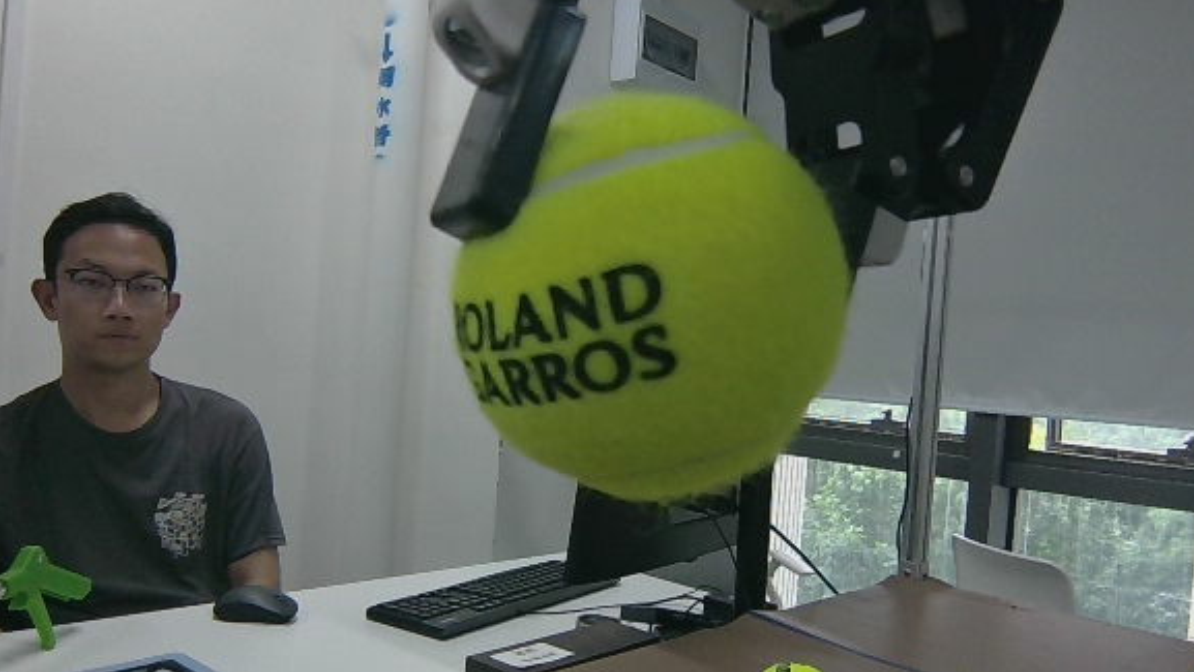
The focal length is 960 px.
Query: How far back from the lens is the tennis ball at (x=650, y=323)? In centimeters, please.
Result: About 13.7 cm
Query: Could you tell me the width of the tennis ball at (x=650, y=323)? In centimeters, please.
Result: About 5.4 cm
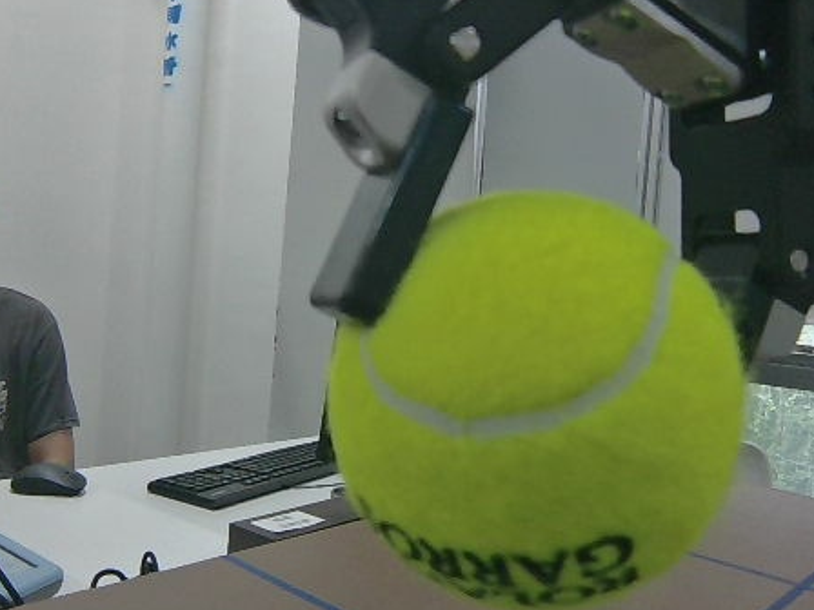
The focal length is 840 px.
Query: How far back from the lens is the tennis ball? In centimeters, please.
Result: About 12.4 cm
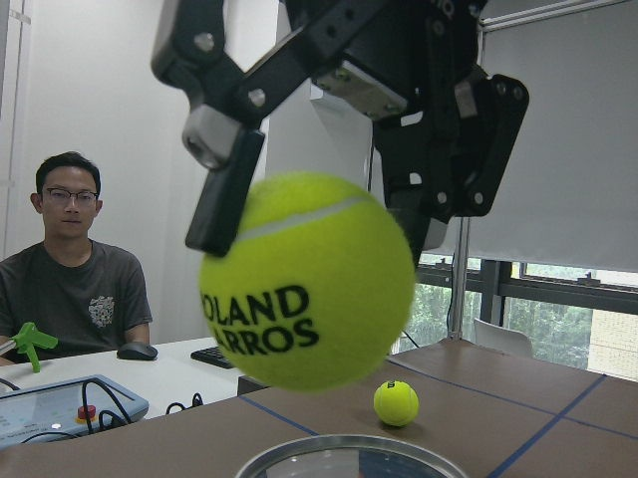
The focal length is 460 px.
Query: How far back from the lens is the tennis ball at (x=306, y=299)? In centimeters, please.
Result: About 12.1 cm
